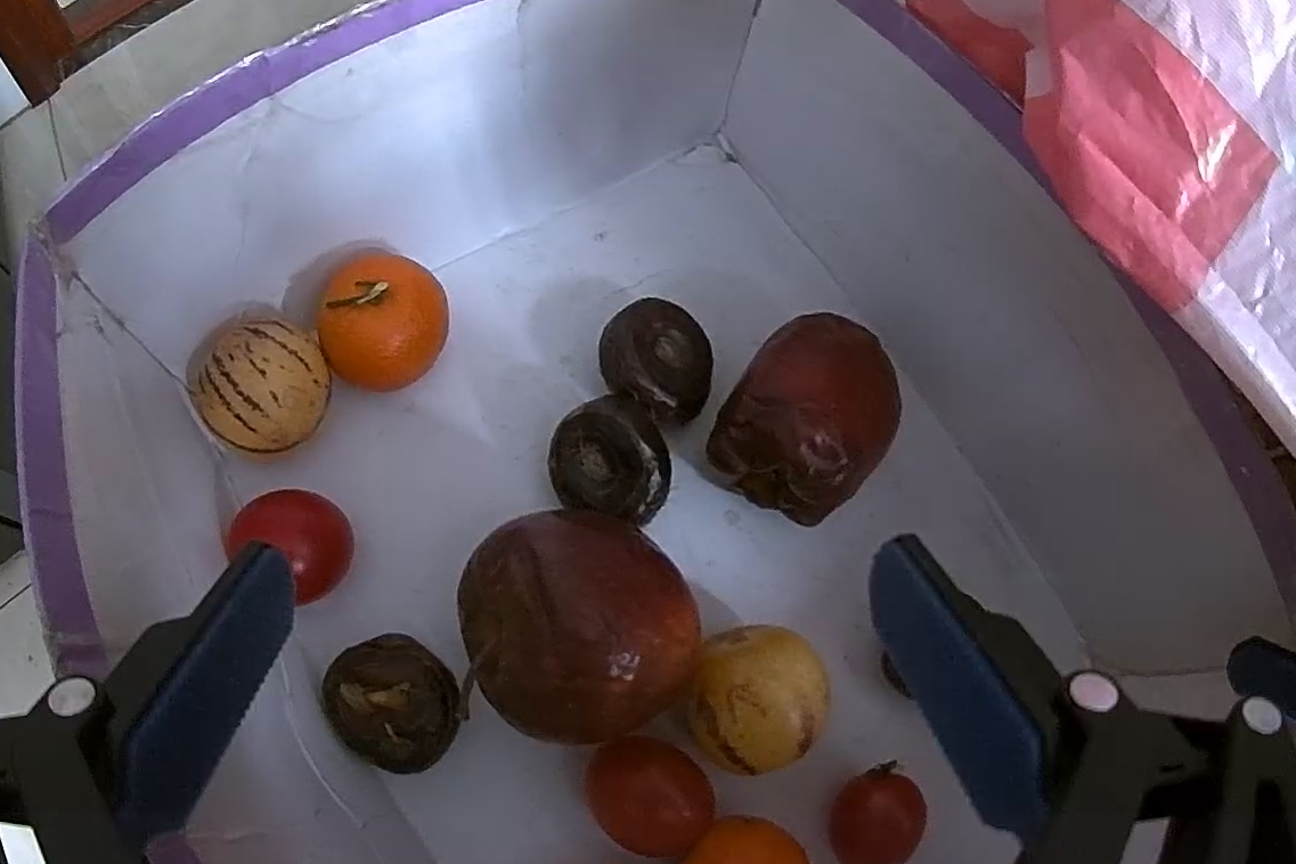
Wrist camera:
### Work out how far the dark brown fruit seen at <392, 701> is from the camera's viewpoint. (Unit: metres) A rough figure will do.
The depth is 0.17m.

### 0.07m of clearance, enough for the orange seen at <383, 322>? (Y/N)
Y.

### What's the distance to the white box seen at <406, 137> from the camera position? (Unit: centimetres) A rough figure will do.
It's about 20cm away.

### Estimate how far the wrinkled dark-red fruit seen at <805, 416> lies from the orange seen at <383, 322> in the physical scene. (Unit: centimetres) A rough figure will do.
Roughly 13cm.

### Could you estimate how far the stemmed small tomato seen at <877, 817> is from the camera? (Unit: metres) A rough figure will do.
The camera is 0.16m from the stemmed small tomato seen at <877, 817>.

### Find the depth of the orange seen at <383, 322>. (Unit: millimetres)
I'd estimate 210mm.

